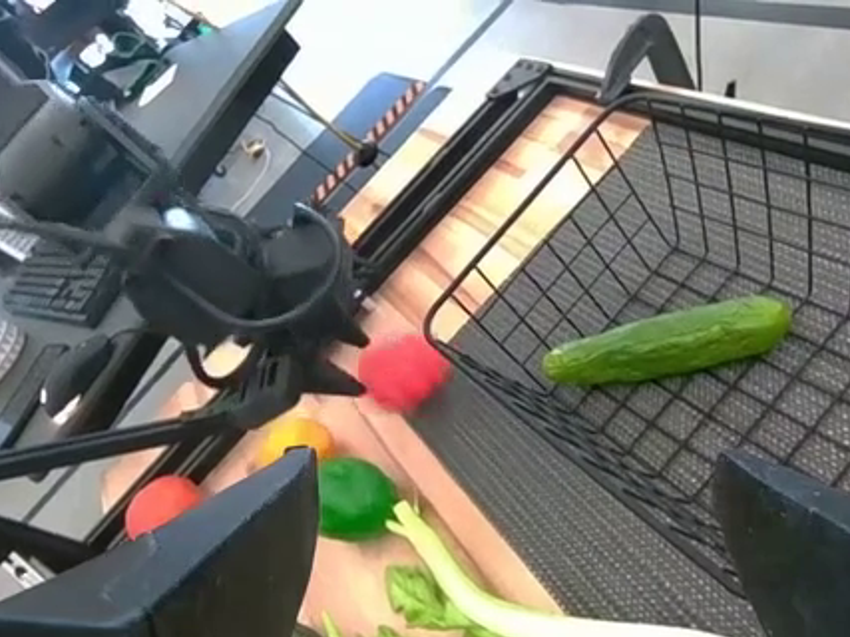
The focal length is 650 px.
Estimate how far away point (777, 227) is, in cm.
46.9
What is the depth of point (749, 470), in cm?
9.6
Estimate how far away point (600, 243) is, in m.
0.56
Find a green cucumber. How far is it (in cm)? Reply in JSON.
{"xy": [683, 341], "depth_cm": 43.1}
